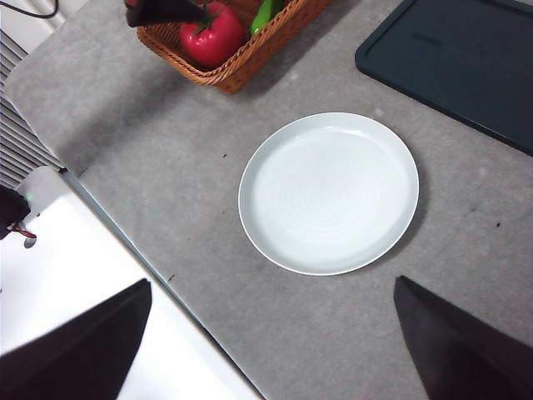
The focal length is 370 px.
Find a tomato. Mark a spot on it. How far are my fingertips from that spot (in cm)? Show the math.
Where the fingertips would meet: at (276, 289), depth ≈ 12.3 cm
Tomato: at (212, 37), depth ≈ 47.7 cm
Ahead = object depth − fingertip depth = 47.7 − 12.3 = 35.4 cm
Right of the fingertips ≈ -7.7 cm
Down from the fingertips ≈ -23.4 cm
Straight-line distance = √(ahead² + right² + down²) = √(35.4² + (-7.7)² + (-23.4)²) = 43.1 cm
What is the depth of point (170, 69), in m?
0.562
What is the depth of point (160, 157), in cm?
49.4
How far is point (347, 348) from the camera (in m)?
0.334
